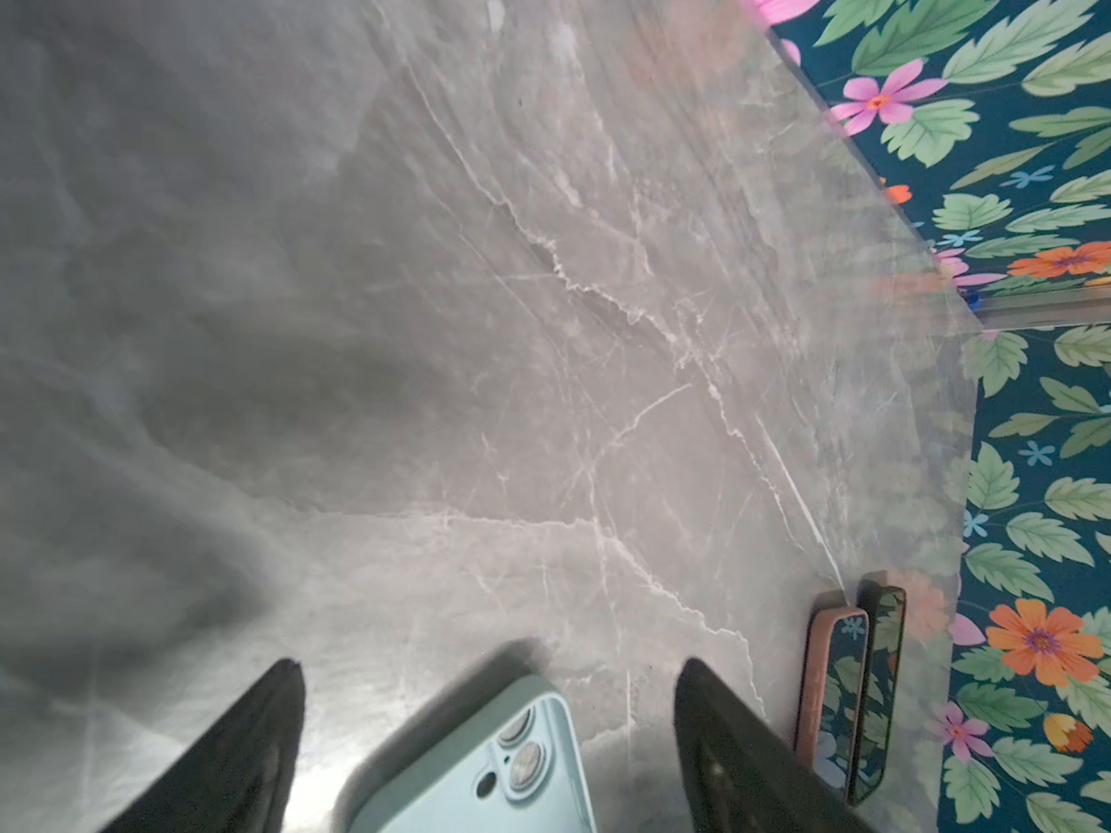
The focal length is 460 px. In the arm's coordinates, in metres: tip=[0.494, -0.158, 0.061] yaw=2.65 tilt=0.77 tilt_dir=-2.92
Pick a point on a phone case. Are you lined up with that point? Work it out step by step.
Phone case: pixel (480, 782)
Spot straight below the gripper: (397, 620)
Error right in the image ≈ 0.029 m
Error up in the image ≈ -0.056 m
Image right, in the arm's axes = (cos(yaw), sin(yaw)) = (cos(2.65), sin(2.65)) = (-0.882, 0.472)
Image up, in the arm's axes = (-sin(yaw), cos(yaw)) = (-0.472, -0.882)
Move = error right × image right + error up × image up = 0.029 × (-0.882, 0.472) + (-0.056) × (-0.472, -0.882) = (0.001, 0.063) m
New position = tip + move = (0.494, -0.158) + (0.001, 0.063) = (0.495, -0.095) m
Distance to move = √(0.001² + 0.063²) = 0.063 m
Lined up (within 0.02 m)? 0.063 ≥ 0.02, so no
